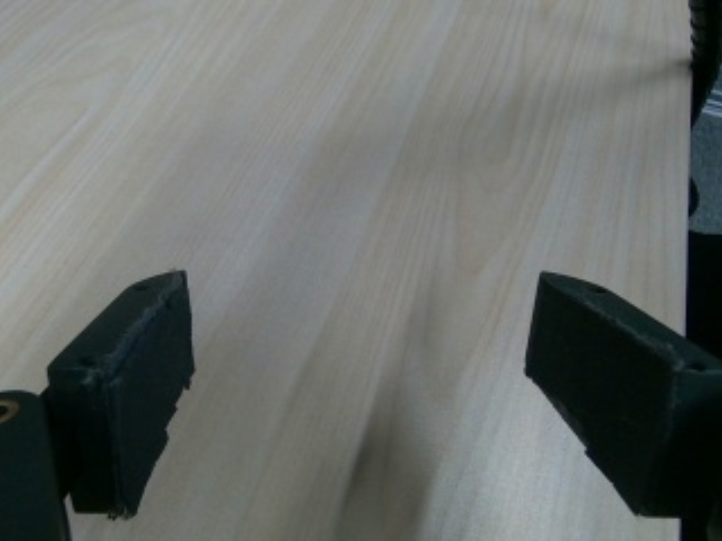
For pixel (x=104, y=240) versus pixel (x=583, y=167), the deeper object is pixel (x=583, y=167).
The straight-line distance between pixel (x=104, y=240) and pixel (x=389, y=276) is 10 cm.
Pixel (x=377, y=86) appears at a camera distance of 21 cm.
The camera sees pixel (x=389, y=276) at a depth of 16 cm.
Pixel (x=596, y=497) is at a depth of 14 cm.
